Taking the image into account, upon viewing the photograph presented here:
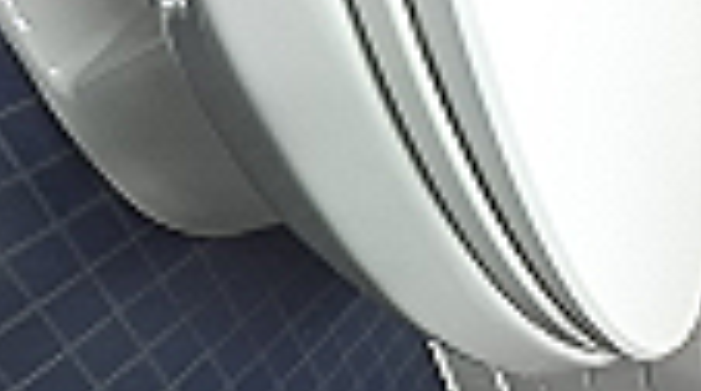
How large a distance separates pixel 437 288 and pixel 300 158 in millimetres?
89

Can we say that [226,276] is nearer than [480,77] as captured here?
No

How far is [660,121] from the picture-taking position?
29.5cm

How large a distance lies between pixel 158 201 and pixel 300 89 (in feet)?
1.32

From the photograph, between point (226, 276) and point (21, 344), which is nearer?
point (21, 344)

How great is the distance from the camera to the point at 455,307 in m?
0.27

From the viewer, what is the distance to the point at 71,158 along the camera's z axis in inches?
22.14

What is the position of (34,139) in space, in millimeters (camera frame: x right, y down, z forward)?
(-291, -51, 541)

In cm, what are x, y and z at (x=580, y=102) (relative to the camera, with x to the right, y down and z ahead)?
(9.5, -3.8, 22.4)

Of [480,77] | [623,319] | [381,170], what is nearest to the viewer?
[480,77]

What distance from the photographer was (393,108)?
205mm

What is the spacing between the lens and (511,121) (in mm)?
189

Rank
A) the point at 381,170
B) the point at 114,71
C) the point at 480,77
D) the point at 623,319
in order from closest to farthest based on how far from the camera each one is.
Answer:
the point at 480,77 < the point at 381,170 < the point at 623,319 < the point at 114,71

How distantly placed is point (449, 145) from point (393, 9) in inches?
2.00

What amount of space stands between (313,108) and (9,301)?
43.7 cm

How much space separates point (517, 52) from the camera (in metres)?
0.19

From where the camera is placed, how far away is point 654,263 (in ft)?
0.94

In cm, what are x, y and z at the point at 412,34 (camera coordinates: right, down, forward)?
(2.1, -5.3, 18.4)

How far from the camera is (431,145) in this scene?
203mm

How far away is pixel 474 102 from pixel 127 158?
0.43 metres

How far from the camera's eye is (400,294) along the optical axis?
0.27 meters

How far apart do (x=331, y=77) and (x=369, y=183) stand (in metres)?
0.04
